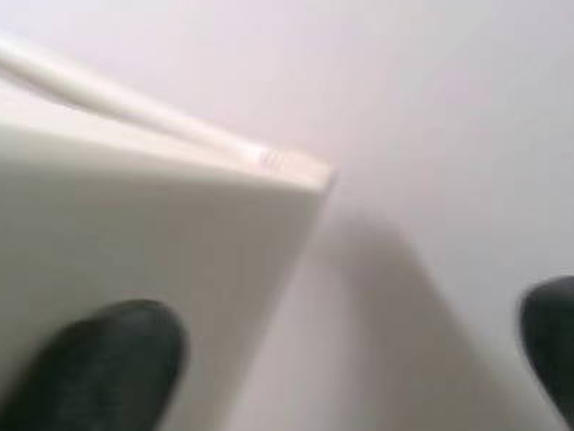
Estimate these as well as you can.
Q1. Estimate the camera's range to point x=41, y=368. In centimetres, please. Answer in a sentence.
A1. In this image, the depth of point x=41, y=368 is roughly 6.6 cm.

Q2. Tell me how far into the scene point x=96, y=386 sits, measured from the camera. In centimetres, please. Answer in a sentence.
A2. The camera sees point x=96, y=386 at a depth of 6.6 cm.

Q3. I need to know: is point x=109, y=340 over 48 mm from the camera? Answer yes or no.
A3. yes

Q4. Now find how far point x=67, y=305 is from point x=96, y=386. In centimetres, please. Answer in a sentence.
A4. The vector from point x=96, y=386 to point x=67, y=305 has a length of 1.9 cm.

